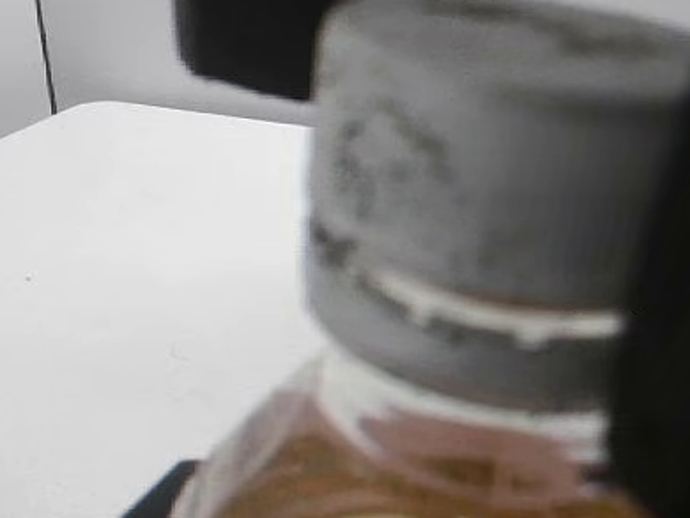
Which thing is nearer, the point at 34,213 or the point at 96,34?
the point at 34,213

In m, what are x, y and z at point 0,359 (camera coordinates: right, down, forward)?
(-0.158, 0.047, 0.421)

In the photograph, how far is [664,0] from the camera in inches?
24.33

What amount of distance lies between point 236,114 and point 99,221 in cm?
25.1

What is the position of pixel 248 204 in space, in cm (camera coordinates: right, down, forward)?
(-6.5, -3.7, 59.6)

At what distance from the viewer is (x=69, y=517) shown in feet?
1.074

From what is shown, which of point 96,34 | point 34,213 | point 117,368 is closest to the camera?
point 117,368

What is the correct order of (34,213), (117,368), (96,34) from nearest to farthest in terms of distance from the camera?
(117,368) → (34,213) → (96,34)

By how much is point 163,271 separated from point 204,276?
24 millimetres

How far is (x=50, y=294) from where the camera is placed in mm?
478

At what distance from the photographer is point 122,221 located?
56.5 cm

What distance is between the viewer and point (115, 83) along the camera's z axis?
814mm

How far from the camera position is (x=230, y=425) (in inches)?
14.80

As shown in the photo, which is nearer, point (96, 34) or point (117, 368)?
point (117, 368)

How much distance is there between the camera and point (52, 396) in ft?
1.293

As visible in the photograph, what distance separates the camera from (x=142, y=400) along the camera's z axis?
0.392 m

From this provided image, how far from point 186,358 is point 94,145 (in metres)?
0.325

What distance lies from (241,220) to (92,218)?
0.092m

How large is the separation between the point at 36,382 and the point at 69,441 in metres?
0.049

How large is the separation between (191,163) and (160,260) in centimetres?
16.7

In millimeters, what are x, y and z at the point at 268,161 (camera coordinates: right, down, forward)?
(-58, -75, 675)

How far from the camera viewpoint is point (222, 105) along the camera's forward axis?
0.785 m
